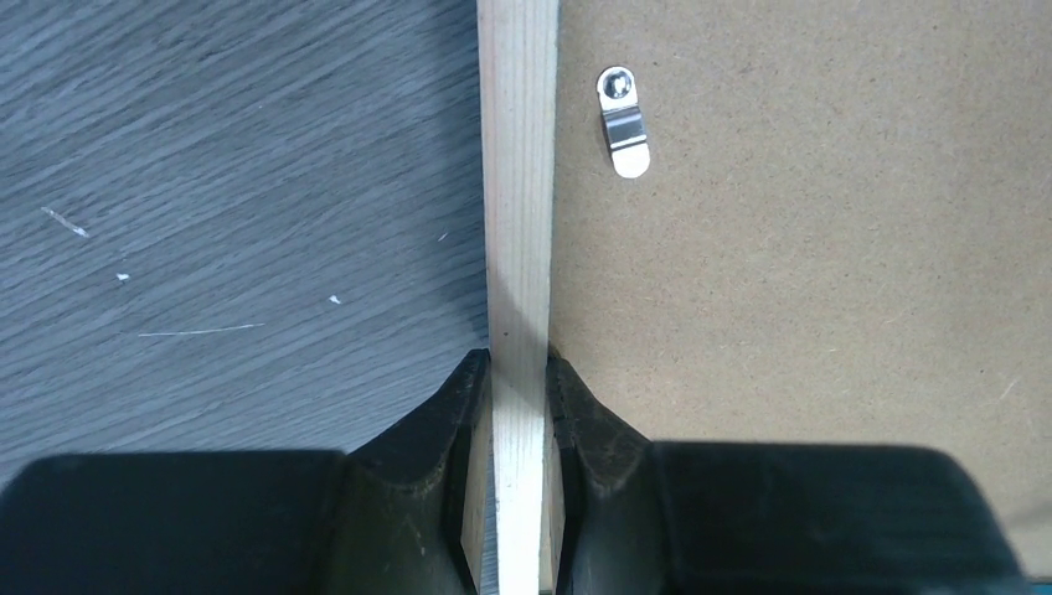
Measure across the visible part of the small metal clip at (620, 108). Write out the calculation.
Physical size ≈ 2.5 cm
Endpoints: (611, 67), (635, 176)
Size in the image = √((635 - 611)² + (176 - 67)²) = 112 px
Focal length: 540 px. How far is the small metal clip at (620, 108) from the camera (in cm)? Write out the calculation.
Distance = focal length · physical size / size in the image = 540 · 2.5 / 112 = 12.1 cm
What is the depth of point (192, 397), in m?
0.166
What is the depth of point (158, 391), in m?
0.164
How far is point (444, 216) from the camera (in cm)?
13.5
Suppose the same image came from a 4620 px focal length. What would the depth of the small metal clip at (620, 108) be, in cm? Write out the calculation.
Distance = focal length · physical size / size in the image = 4620 · 2.5 / 112 = 103.1 cm
